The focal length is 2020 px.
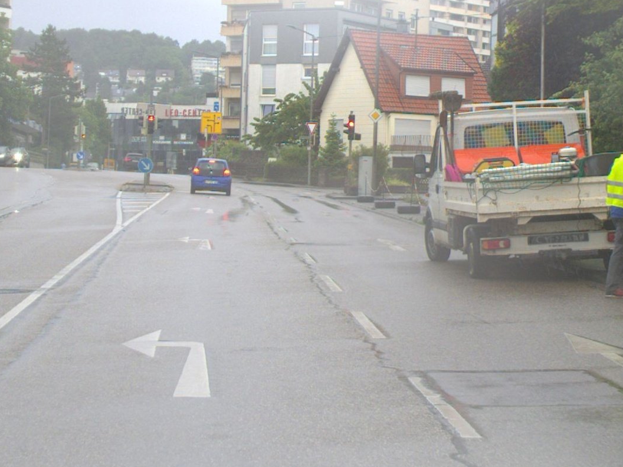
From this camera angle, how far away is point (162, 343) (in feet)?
54.5

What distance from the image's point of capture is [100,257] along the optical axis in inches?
1137

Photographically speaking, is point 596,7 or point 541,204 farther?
point 596,7

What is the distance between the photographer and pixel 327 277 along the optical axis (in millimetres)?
25550

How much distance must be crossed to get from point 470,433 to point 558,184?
1302 cm

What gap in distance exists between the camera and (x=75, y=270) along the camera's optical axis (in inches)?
1024

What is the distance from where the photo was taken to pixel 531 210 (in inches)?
954

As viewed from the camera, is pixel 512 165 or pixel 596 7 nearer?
pixel 512 165

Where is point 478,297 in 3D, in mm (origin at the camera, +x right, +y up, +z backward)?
(1832, -695, -22317)

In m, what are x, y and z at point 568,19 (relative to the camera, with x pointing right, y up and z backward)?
(5.39, 4.46, -42.52)

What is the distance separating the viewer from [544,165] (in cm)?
2709

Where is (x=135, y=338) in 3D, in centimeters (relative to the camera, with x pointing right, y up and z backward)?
(-146, -87, -1681)

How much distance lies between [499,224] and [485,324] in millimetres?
7236

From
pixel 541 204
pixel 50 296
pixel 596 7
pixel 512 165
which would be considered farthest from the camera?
pixel 596 7

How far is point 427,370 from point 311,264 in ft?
44.3

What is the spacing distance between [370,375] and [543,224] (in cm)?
1039

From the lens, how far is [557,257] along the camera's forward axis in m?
24.7

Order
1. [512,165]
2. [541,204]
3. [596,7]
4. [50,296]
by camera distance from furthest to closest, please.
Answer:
1. [596,7]
2. [512,165]
3. [541,204]
4. [50,296]

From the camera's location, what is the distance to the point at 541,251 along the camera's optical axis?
24.7 meters

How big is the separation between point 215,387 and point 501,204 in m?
11.0

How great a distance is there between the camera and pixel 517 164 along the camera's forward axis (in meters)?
26.3

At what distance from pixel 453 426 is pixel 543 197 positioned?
41.4 ft
